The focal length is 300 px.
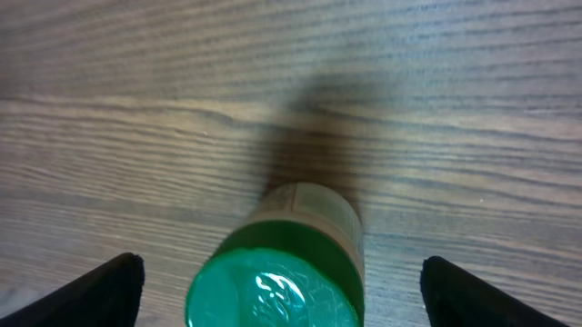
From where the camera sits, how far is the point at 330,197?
0.530ft

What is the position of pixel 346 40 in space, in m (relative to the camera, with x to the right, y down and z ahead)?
(0.032, -0.066, 0.159)

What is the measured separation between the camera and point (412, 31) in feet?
0.497

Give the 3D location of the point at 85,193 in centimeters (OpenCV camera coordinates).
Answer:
(-15.0, 2.4, 21.6)

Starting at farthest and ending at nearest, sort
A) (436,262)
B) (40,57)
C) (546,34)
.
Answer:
(40,57) → (546,34) → (436,262)

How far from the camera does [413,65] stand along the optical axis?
15.4 cm

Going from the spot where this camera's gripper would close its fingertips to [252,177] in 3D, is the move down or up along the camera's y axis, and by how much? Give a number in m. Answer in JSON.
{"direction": "up", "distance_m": 0.025}

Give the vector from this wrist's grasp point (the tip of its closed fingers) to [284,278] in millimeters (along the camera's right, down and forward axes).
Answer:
(-1, 3, 0)

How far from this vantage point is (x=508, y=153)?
15.2 cm

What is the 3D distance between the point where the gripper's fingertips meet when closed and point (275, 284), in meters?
0.006

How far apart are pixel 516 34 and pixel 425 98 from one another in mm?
50

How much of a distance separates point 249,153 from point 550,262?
0.177 metres

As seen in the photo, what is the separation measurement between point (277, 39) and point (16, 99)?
20.0 centimetres

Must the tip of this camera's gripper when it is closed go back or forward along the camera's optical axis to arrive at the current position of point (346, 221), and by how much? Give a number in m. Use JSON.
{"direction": "forward", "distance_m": 0.053}

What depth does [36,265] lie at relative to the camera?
9.50 inches

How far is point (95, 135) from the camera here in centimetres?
20.5

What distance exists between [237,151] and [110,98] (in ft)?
0.315

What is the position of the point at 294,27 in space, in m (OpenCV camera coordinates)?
(0.003, -0.075, 0.164)

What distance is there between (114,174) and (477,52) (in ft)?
0.774

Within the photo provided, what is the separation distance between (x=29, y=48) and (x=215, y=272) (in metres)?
0.220

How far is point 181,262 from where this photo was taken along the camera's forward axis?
20.9 centimetres

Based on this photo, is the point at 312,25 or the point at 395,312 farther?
the point at 395,312

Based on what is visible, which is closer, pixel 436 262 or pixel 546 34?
pixel 436 262

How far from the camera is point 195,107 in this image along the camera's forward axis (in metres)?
0.185

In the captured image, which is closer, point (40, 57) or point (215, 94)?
point (215, 94)

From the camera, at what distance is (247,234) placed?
0.108m

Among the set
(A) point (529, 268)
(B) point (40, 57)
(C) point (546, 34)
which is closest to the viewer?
(C) point (546, 34)
